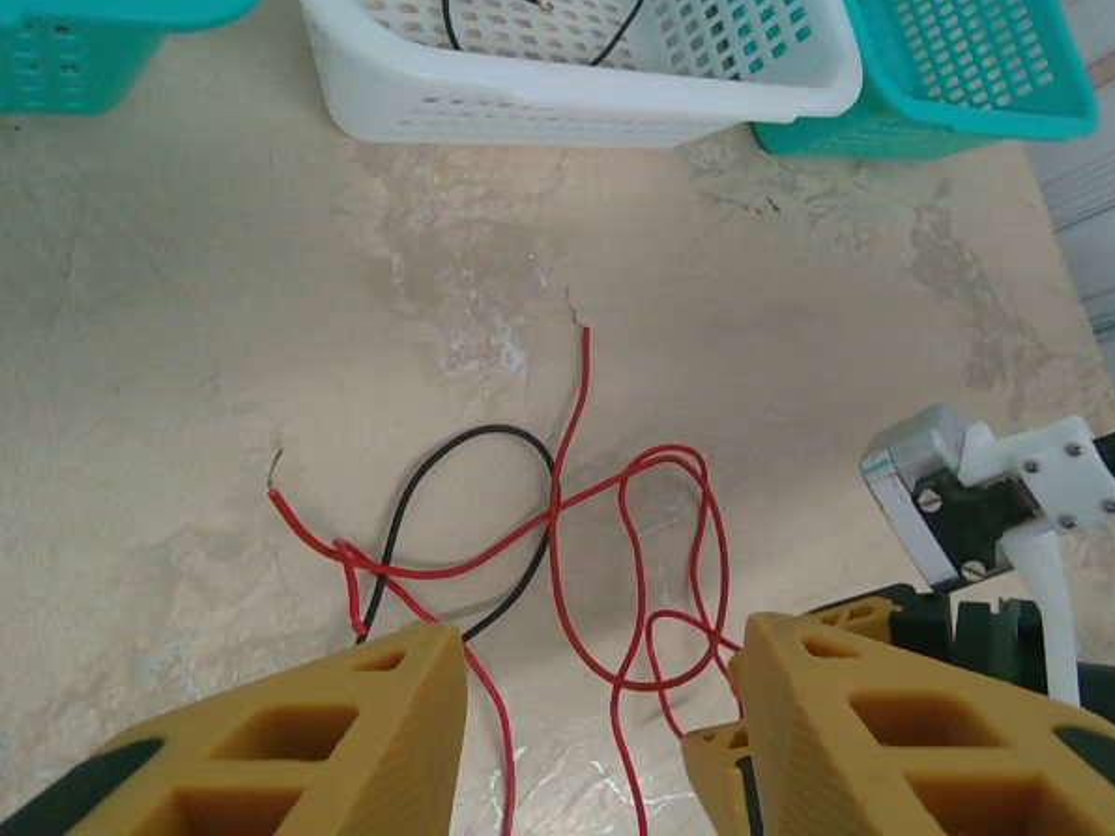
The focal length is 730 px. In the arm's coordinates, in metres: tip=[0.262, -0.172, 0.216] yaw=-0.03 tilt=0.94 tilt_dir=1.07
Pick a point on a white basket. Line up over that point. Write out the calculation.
White basket: at (741, 32)
Spot straight below the gripper: (296, 645)
Offset right in the image ≈ 0.169 m
Offset up in the image ≈ 0.307 m
Image right, in the arm's axes = (cos(yaw), sin(yaw)) = (cos(-0.03), sin(-0.03)) = (1.000, -0.030)
Image up, in the arm's axes = (-sin(yaw), cos(yaw)) = (0.030, 1.000)
Move = offset right * image right + offset up * image up = 0.169 * (1.000, -0.030) + 0.307 * (0.030, 1.000) = (0.178, 0.302) m
Target = tip + move = (0.262, -0.172) + (0.178, 0.302) = (0.440, 0.130) m
Length of the move = sqrt(0.178^2 + 0.302^2) = 0.351 m
Already lined up (within 0.02 m)? 0.351 >= 0.02, so no
